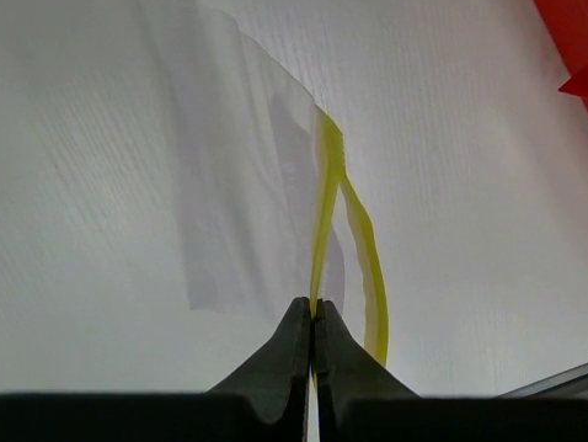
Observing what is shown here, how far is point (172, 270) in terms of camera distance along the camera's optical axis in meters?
0.269

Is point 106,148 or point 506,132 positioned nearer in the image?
point 106,148

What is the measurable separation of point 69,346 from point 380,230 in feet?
0.626

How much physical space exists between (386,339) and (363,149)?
13.2 centimetres

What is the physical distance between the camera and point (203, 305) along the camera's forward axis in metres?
0.281

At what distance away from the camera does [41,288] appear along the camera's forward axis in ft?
0.852

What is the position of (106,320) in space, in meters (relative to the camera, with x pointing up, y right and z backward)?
(-0.056, -0.106, -0.273)

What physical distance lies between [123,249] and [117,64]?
0.305 feet

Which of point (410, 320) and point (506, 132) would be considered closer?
point (506, 132)

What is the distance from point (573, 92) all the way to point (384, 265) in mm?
140

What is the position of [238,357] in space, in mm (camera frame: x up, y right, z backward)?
(-86, -35, -300)

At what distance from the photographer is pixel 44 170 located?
0.779ft

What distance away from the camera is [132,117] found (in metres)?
0.235

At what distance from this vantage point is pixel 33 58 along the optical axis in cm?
21.9

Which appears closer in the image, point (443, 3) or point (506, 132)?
point (443, 3)

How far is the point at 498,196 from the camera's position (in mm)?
288

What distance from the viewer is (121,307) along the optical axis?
10.72 inches

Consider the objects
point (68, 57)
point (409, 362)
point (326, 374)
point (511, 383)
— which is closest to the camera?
point (326, 374)

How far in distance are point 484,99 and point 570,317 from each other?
187mm

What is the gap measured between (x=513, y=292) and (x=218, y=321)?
0.200m

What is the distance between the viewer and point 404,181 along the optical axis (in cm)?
27.3

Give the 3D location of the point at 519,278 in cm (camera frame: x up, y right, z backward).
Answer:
(-3.9, 15.4, -31.6)

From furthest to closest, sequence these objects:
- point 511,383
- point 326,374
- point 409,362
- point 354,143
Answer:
point 511,383
point 409,362
point 354,143
point 326,374
